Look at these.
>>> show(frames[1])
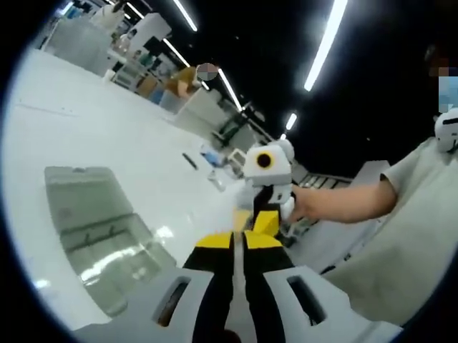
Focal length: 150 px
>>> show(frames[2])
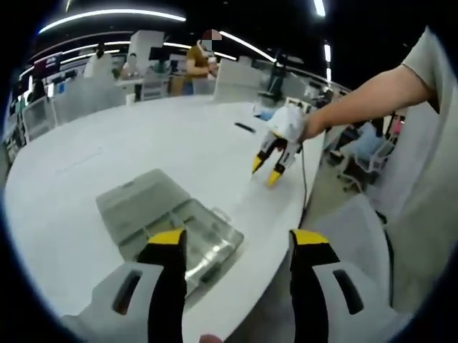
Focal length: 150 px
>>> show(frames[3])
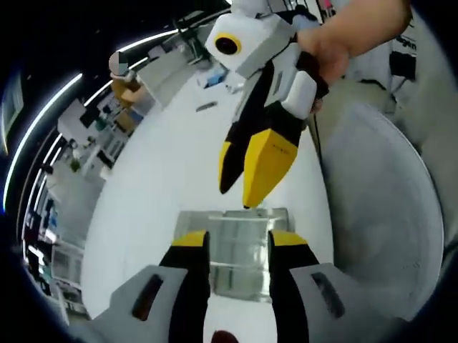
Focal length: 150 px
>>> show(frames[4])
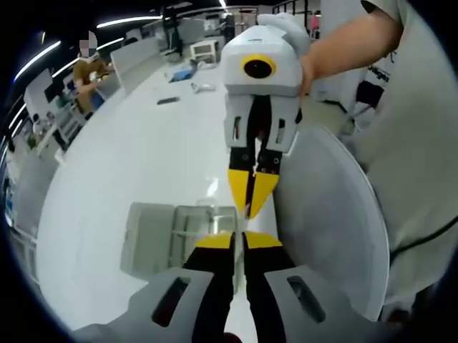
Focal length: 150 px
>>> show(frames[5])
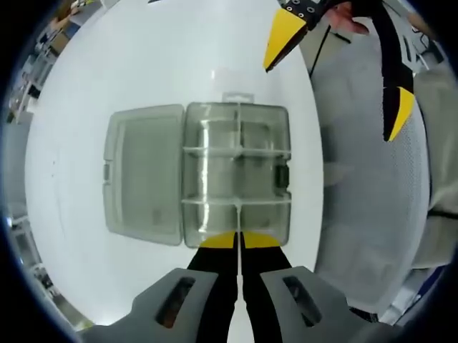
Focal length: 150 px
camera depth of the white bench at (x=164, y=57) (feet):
0.7
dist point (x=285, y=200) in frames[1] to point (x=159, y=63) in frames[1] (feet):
15.7
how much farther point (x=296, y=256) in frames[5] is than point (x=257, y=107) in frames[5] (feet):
0.1
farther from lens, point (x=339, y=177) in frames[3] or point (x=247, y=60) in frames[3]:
point (x=339, y=177) in frames[3]
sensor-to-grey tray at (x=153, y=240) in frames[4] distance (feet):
0.8
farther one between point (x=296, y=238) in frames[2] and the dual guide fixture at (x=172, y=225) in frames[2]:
dual guide fixture at (x=172, y=225) in frames[2]
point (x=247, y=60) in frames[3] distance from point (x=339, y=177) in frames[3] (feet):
0.9
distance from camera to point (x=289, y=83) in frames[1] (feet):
10.1
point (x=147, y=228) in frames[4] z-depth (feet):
0.8
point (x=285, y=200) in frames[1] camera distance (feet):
0.6
